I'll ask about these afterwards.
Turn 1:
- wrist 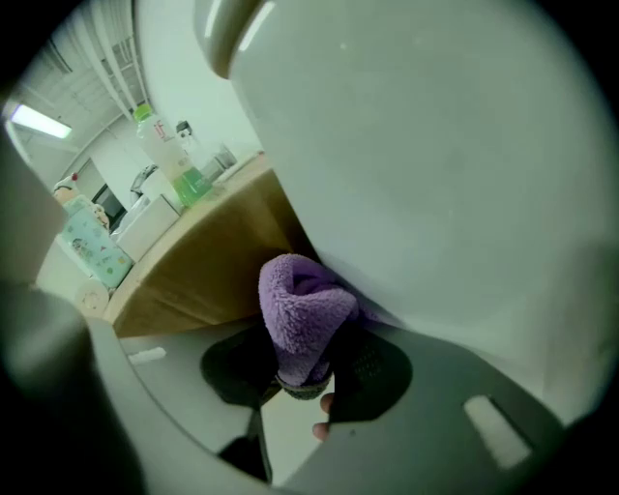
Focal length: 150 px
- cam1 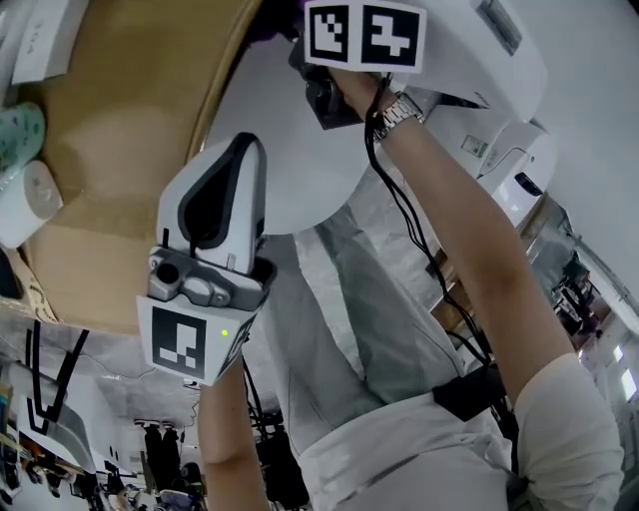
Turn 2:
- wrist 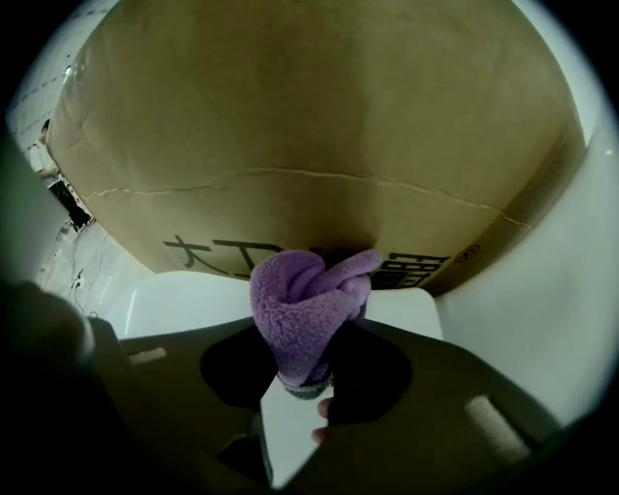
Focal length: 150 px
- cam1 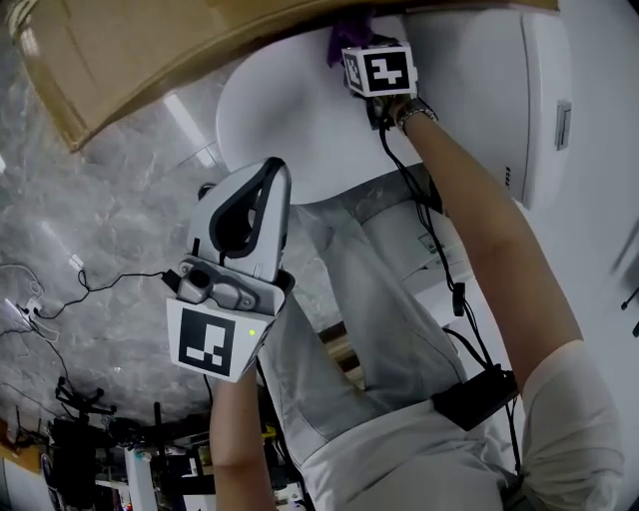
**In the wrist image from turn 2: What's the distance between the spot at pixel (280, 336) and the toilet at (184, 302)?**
Roughly 16.5 centimetres in a straight line.

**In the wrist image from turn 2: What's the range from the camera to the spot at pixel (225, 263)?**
The depth is 16.1 centimetres.

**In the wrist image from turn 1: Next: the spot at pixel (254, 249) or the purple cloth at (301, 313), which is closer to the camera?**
The purple cloth at (301, 313) is closest.

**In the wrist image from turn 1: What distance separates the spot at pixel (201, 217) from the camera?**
Around 7.6 centimetres.

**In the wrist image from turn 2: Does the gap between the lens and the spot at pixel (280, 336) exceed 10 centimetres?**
no

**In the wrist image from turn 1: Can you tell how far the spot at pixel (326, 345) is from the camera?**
Close to 7.5 centimetres.

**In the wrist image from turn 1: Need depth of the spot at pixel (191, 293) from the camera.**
I'd estimate 7.6 centimetres.

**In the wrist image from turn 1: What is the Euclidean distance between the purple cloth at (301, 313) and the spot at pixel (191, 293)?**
Approximately 7.1 centimetres.

